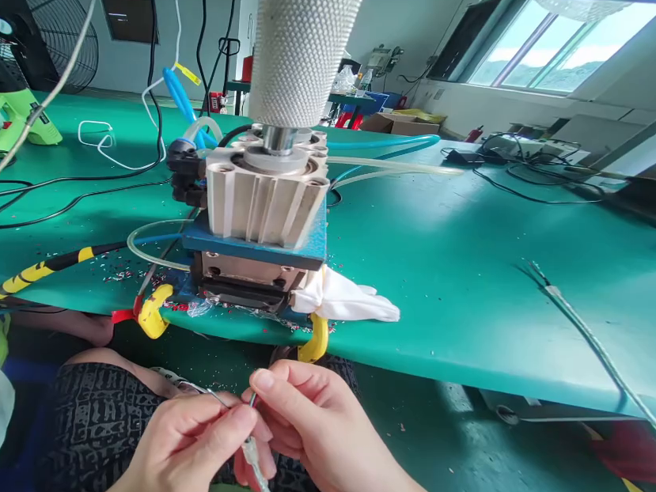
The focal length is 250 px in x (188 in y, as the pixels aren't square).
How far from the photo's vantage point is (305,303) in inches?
8.09

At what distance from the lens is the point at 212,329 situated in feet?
0.765

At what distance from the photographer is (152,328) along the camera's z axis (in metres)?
0.213

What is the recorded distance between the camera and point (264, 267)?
0.570ft

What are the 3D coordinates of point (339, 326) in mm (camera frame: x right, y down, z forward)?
(9, 113, 279)

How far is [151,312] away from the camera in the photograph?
195 millimetres

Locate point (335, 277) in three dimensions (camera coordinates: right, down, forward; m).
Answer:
(0.004, 0.037, 0.231)

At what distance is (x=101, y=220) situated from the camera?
0.955ft

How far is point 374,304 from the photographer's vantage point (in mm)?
239

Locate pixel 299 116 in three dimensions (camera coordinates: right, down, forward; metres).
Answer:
(-0.011, -0.068, 0.097)

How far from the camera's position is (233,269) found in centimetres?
17.5

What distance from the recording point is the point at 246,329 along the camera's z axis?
24.2 cm
